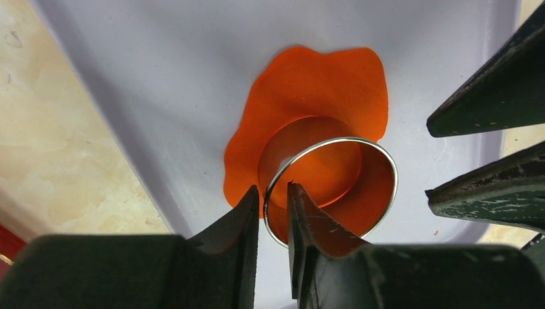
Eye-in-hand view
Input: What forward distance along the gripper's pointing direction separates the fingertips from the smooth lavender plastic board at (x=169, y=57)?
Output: about 4.0 cm
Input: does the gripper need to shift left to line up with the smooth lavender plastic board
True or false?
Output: true
